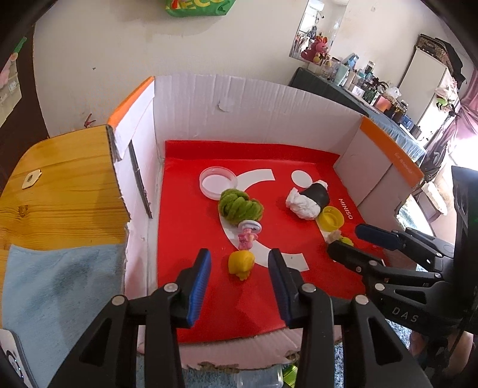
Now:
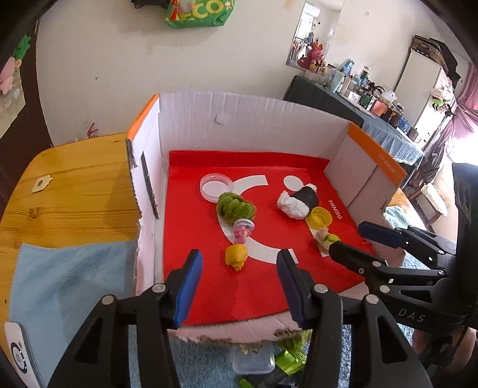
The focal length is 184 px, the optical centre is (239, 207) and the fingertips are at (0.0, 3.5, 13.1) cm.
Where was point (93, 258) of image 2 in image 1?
[80, 263]
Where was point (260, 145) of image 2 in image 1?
[267, 136]
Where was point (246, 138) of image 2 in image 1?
[252, 128]
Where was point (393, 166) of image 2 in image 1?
[409, 165]
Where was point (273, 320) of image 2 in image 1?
[282, 336]
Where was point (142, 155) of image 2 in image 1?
[130, 145]
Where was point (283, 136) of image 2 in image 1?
[292, 126]
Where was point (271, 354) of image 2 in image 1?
[279, 369]
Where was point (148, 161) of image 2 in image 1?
[138, 152]
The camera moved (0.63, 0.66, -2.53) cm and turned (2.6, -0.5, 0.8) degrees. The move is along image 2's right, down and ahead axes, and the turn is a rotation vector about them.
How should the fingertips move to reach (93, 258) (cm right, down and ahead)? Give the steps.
Same point in image 1: (80, 263)
Lens distortion: too large to triangulate
Depth by eye ≈ 14.0 cm
Right of the camera ≈ -15.2 cm
Down from the camera ≈ 5.3 cm
Offset = (right, down, depth) − fingertips = (-15.2, 5.3, 14.0) − (0.0, 3.5, 13.1) = (-15.2, 1.8, 0.9) cm
Would the fingertips close on that exact spot? no
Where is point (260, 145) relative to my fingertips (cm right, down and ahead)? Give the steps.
Same point in image 1: (267, 136)
Lens distortion: small
Without the rotation = (267, 136) rotated by (-2.6, 0.5, -0.8) degrees = (267, 145)
Disparity in x = 267 − 260 = 7 px, too small to triangulate
Depth by eye ≈ 24.7 cm
Right of the camera ≈ 3.0 cm
Down from the camera ≈ -8.7 cm
Offset = (right, down, depth) − fingertips = (3.0, -8.7, 24.7) − (0.0, 3.5, 13.1) = (3.0, -12.2, 11.6) cm
Would the fingertips close on that exact spot? no
